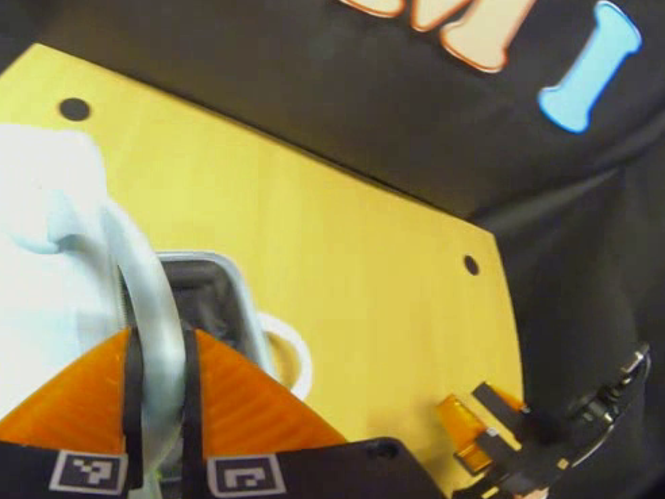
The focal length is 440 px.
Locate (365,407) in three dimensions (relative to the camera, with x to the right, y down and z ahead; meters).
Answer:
(0.065, 0.255, 0.589)

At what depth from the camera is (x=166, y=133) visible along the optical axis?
618mm

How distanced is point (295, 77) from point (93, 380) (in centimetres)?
64.0

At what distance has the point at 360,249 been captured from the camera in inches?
29.24

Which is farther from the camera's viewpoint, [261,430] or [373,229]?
[373,229]

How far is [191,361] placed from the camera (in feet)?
0.400

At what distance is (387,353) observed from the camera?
26.02 inches

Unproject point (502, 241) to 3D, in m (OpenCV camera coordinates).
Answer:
(0.464, -0.002, 1.114)

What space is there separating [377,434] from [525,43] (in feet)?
2.250

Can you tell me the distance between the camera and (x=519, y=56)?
61.0 cm

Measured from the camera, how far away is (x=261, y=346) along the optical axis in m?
0.449

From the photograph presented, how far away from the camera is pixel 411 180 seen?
87.2cm

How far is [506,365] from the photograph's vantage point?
83.9cm

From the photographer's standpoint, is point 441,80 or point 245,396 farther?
point 441,80

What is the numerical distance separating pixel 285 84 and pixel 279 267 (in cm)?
32.7

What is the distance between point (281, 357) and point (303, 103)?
453 mm

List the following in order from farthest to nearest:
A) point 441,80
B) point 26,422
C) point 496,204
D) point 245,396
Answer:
point 496,204, point 441,80, point 245,396, point 26,422

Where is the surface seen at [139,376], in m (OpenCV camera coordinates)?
(-0.050, 0.043, 0.109)

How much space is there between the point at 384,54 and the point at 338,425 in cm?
59.8

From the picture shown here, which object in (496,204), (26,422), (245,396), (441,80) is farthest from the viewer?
(496,204)

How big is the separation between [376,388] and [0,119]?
702 mm

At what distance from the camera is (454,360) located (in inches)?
29.47

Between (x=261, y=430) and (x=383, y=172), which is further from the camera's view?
(x=383, y=172)
